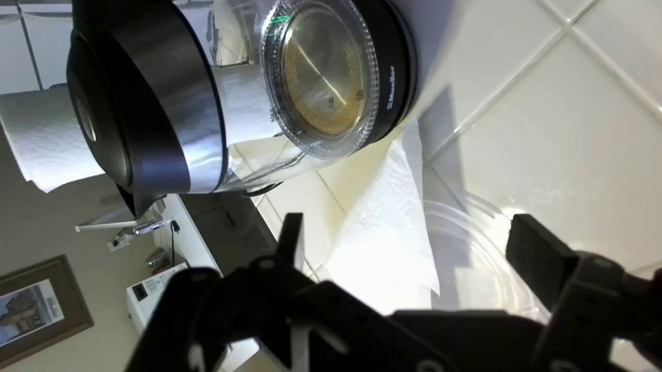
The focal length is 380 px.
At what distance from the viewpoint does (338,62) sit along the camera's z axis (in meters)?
0.332

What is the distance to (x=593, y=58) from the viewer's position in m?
0.240

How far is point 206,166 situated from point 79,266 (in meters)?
2.568

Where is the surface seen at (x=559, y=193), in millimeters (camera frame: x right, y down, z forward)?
(167, 4, 281)

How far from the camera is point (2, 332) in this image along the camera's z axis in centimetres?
203.7

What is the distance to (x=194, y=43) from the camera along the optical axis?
0.750ft

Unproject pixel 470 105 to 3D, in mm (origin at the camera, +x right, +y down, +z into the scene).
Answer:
(113, -68, 314)

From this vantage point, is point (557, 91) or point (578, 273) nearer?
point (578, 273)

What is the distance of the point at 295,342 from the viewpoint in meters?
0.097

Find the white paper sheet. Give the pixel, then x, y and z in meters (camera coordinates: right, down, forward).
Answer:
(386,237), at (0.054, 0.052, 0.392)

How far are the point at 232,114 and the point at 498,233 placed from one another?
24.1 centimetres

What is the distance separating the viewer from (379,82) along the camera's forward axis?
30.6cm

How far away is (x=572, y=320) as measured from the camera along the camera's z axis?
0.085 m

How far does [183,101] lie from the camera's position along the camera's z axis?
230mm

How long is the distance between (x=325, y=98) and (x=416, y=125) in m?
0.086

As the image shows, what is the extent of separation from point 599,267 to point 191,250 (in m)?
2.026

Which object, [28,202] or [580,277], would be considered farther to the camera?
[28,202]
